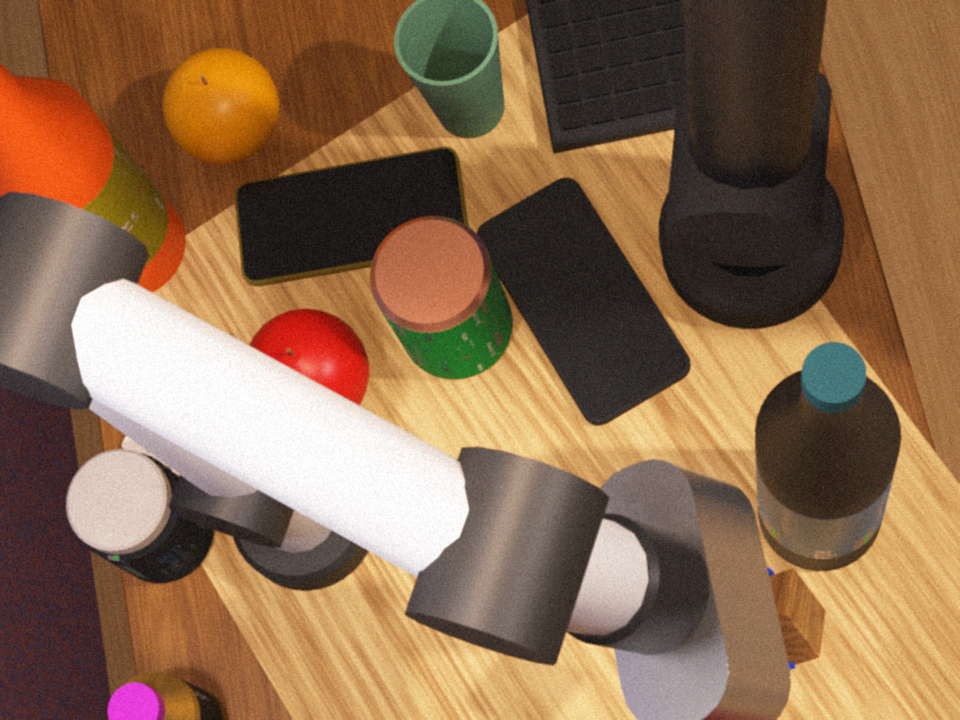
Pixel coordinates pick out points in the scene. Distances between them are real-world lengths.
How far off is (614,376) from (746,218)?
191 mm

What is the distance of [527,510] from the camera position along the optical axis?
0.77m

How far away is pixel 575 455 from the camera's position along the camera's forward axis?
1.22m

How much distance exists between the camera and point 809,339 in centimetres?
121.7

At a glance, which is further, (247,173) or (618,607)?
(247,173)

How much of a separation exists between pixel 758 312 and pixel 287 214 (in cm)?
32.3

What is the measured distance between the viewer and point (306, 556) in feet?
3.90

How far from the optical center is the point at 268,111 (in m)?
1.27

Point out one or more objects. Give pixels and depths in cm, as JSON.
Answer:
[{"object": "phone", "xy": [583, 302], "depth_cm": 123.7}]

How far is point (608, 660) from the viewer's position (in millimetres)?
1176

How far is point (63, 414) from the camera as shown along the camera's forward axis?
1943mm

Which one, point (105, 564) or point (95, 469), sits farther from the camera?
point (105, 564)

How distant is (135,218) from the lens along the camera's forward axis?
120.8cm

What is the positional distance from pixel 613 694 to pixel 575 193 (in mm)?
326

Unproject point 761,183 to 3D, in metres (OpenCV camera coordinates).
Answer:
(0.154, -0.097, 1.053)

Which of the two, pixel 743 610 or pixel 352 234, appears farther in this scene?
pixel 352 234

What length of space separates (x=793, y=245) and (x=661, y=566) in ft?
1.02

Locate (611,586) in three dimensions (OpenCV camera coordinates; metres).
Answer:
(0.056, 0.097, 0.820)
